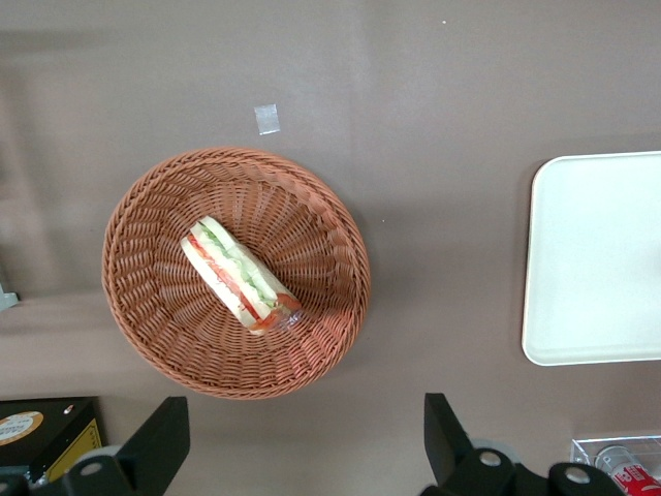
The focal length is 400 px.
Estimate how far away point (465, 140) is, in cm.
45.5
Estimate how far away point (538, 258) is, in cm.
48.5
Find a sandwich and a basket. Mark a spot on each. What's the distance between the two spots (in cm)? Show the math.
Sandwich: pixel (239, 277), depth ≈ 39.7 cm
Basket: pixel (155, 310), depth ≈ 48.8 cm
Difference across the image ≈ 13.2 cm
Depth difference = 48.8 - 39.7 = 9.1 cm
Straight-line distance = √(difference across the image² + depth difference²) = √(13.2² + 9.1²) = 16.0 cm
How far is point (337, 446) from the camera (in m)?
0.562
